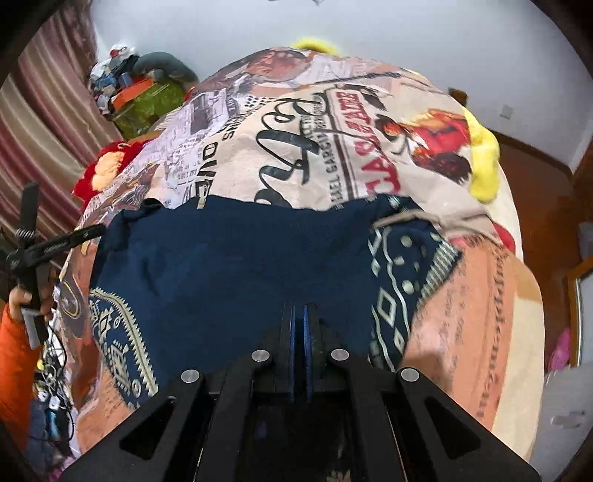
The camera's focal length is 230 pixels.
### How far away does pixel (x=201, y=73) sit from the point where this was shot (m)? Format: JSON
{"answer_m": 1.147}

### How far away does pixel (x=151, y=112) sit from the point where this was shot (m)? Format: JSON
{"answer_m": 1.068}

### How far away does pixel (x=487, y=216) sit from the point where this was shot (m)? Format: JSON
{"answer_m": 0.171}

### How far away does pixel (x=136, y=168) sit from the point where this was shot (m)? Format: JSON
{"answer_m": 0.429}

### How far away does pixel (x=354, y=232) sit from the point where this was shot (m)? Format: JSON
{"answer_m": 0.180}

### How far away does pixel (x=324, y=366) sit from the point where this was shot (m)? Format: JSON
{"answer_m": 0.074}

